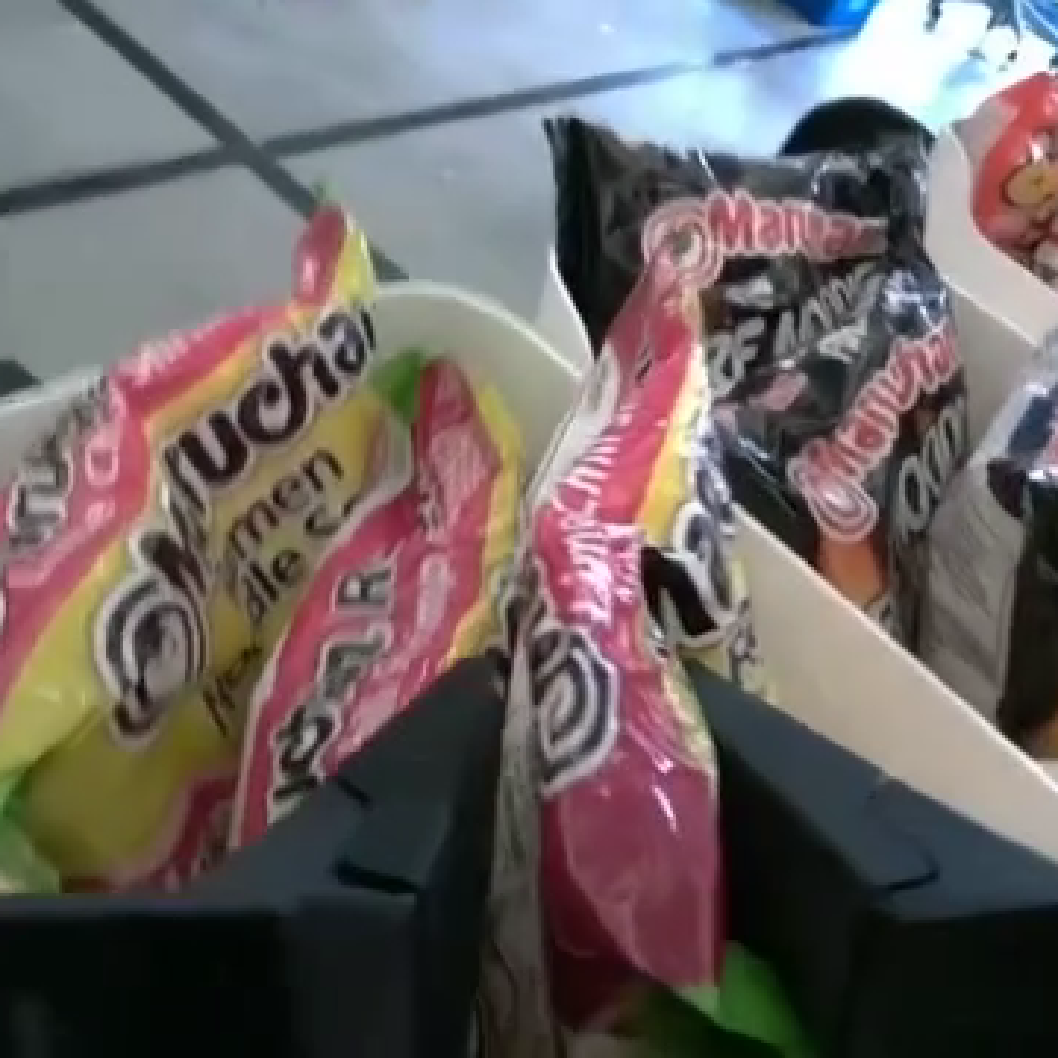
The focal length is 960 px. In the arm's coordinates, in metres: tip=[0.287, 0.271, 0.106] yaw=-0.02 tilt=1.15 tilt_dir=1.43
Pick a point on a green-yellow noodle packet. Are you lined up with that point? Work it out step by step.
Green-yellow noodle packet: pixel (603, 692)
Going straight down, the gripper lands at: (575, 705)
Gap right in the picture ≈ -0.009 m (measured in the arm's xy plane; from this camera angle, the point appears right of the landing spot)
Gap up in the picture ≈ -0.018 m
Picture right, in the arm's axes = (cos(yaw), sin(yaw)) = (cos(-0.02), sin(-0.02)) = (1.000, -0.020)
Picture up, in the arm's axes = (-sin(yaw), cos(yaw)) = (0.020, 1.000)
Move = gap right × picture right + gap up × picture up = -0.009 × (1.000, -0.020) + (-0.018) × (0.020, 1.000) = (-0.009, -0.018) m
New position = tip + move = (0.287, 0.271) + (-0.009, -0.018) = (0.278, 0.253) m
Length of the move = √((-0.009)² + (-0.018)²) = 0.02012 m
Lined up (within 0.02 m)? 0.02012 ≥ 0.02, so no
